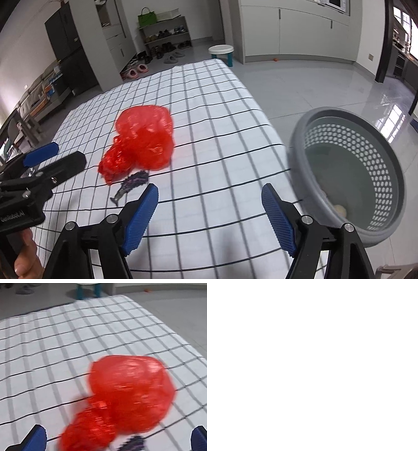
depth order the surface at (15, 304) vs the crumpled red plastic bag at pixel (125, 403) - farther:
The surface at (15, 304)
depth order the surface at (44, 292) vs the surface at (33, 331) - farther:
The surface at (44, 292)
depth order the surface at (203, 347) vs the surface at (2, 448) - farther:
The surface at (203, 347)
depth order the surface at (18, 431) vs the surface at (64, 302) - farther:
The surface at (64, 302)
